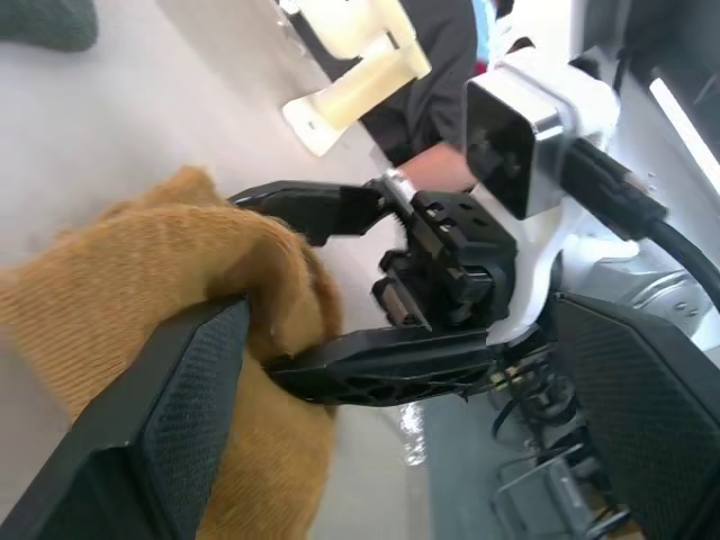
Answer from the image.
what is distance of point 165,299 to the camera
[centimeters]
Around 8.7 centimeters
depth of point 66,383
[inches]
Around 3.1 inches
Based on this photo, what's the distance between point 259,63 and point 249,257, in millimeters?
Around 295 millimeters
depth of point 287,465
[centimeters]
Around 10.8 centimeters
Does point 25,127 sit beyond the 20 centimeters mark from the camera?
No
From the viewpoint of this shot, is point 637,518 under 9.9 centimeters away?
Yes
